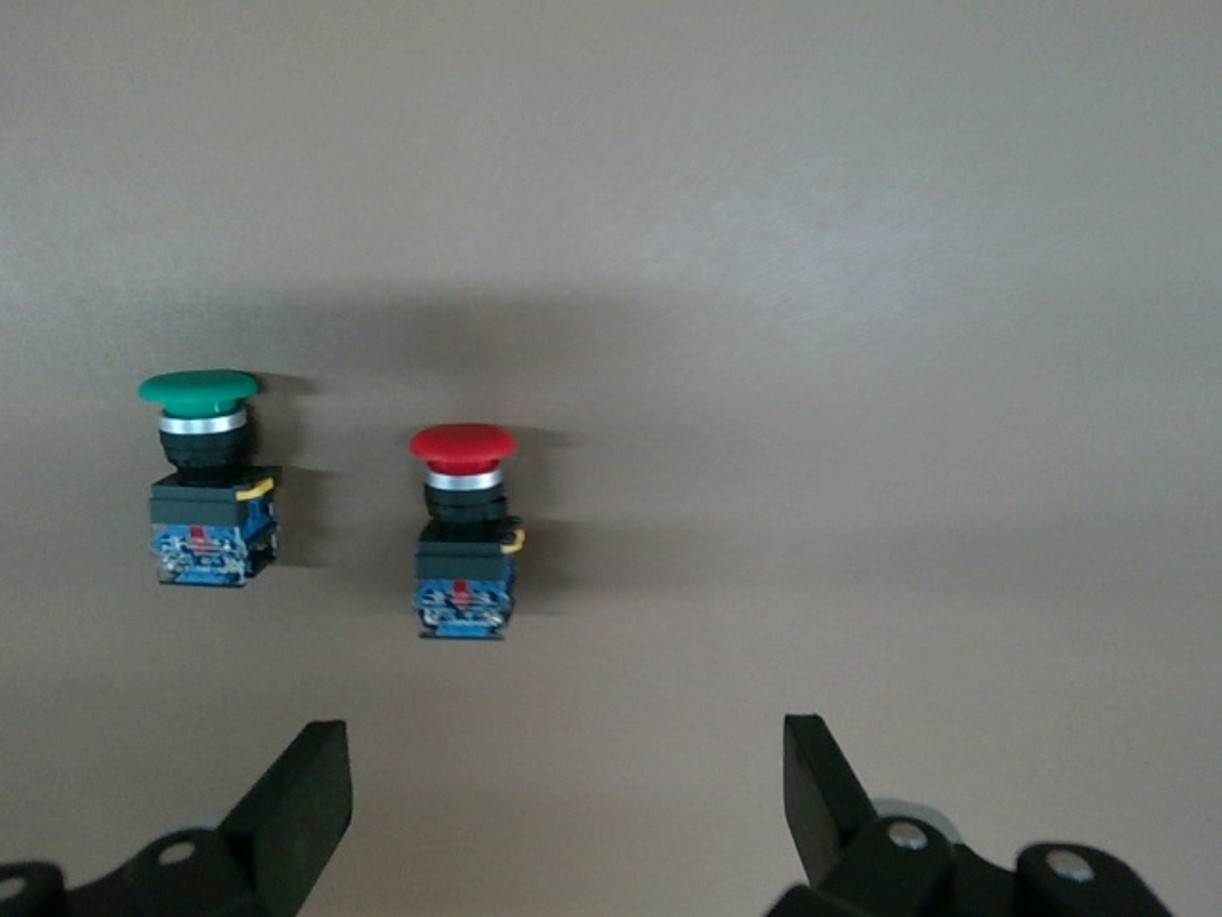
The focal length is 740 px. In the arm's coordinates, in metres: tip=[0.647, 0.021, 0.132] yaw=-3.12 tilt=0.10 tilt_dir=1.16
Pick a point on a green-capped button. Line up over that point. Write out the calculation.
Green-capped button: at (201, 478)
Going straight down, the gripper lands at: (600, 535)
Gap right in the picture: about -0.147 m
Gap up in the picture: about 0.032 m
Picture right, in the arm's axes = (cos(yaw), sin(yaw)) = (cos(-3.12), sin(-3.12)) = (-1.000, -0.022)
Picture up, in the arm's axes = (-sin(yaw), cos(yaw)) = (0.022, -1.000)
Move = gap right * picture right + gap up * picture up = -0.147 * (-1.000, -0.022) + 0.032 * (0.022, -1.000) = (0.148, -0.029) m
New position = tip + move = (0.647, 0.021) + (0.148, -0.029) = (0.795, -0.008) m
Distance to move = sqrt(0.148^2 + (-0.029)^2) = 0.151 m
Lined up before moving (within 0.02 m)? 0.151 >= 0.02, so no
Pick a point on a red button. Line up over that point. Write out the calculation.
Red button: at (464, 526)
Going straight down, the gripper lands at: (600, 535)
Gap right in the picture: about -0.049 m
Gap up in the picture: about 0.012 m
Picture right, in the arm's axes = (cos(yaw), sin(yaw)) = (cos(-3.12), sin(-3.12)) = (-1.000, -0.022)
Picture up, in the arm's axes = (-sin(yaw), cos(yaw)) = (0.022, -1.000)
Move = gap right * picture right + gap up * picture up = -0.049 * (-1.000, -0.022) + 0.012 * (0.022, -1.000) = (0.049, -0.011) m
New position = tip + move = (0.647, 0.021) + (0.049, -0.011) = (0.696, 0.010) m
Distance to move = sqrt(0.049^2 + (-0.011)^2) = 0.050 m
Lined up before moving (within 0.02 m)? 0.050 >= 0.02, so no
